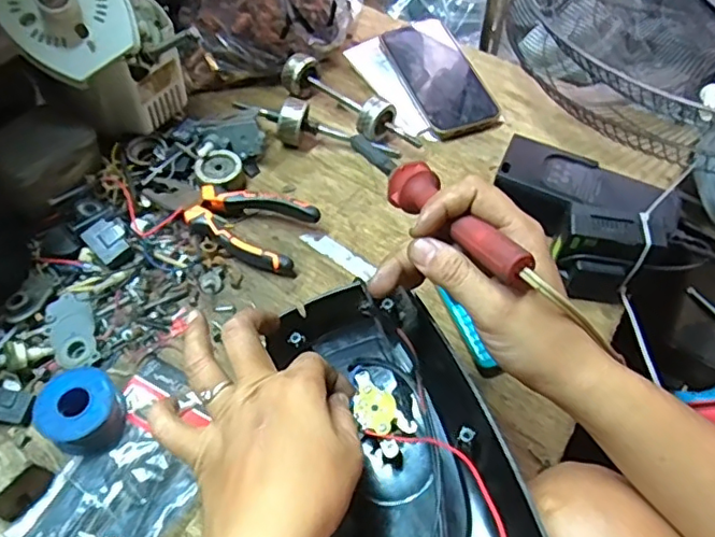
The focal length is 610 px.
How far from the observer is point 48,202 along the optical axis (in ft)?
1.79

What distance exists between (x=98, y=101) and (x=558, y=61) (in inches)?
19.04

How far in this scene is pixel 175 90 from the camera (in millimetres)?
602

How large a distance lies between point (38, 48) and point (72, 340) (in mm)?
241

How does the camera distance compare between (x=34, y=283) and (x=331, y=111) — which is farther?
(x=331, y=111)

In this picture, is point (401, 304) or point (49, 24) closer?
point (401, 304)

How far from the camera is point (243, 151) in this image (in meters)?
0.59

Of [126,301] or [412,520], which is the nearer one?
[412,520]

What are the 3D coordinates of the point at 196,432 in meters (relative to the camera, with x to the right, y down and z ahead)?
(-0.084, 0.085, 0.328)

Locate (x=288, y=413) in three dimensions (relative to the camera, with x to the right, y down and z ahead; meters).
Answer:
(-0.034, 0.072, 0.308)

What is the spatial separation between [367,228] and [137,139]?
247 millimetres

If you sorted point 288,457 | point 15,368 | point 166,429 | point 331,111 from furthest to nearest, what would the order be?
1. point 331,111
2. point 15,368
3. point 166,429
4. point 288,457

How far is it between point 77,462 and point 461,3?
0.72m

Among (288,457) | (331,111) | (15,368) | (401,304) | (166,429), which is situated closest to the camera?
(288,457)

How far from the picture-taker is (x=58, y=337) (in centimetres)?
49.0

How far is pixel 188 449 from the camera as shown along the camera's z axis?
1.061 ft

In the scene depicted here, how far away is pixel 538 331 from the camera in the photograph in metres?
0.31

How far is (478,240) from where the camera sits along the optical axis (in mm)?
310

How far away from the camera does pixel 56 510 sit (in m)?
0.43

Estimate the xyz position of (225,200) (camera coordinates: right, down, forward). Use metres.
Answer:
(-0.117, -0.061, 0.546)

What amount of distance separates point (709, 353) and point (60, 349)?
27.30 inches

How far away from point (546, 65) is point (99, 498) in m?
0.60

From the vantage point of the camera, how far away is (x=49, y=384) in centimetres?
45.6
